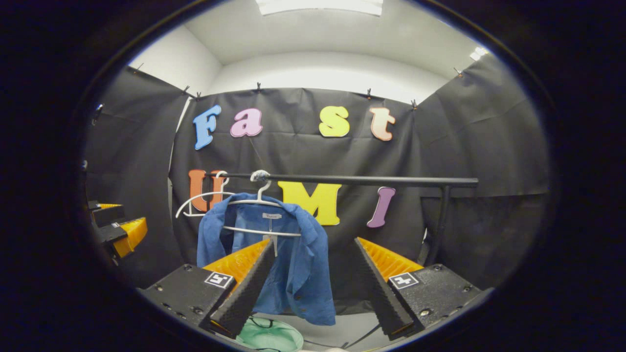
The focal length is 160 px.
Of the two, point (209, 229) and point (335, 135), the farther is point (335, 135).
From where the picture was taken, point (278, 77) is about 111 centimeters away.
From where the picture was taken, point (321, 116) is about 95 centimeters away.
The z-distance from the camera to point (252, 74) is 114 centimeters.
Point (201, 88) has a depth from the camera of 105 centimeters.
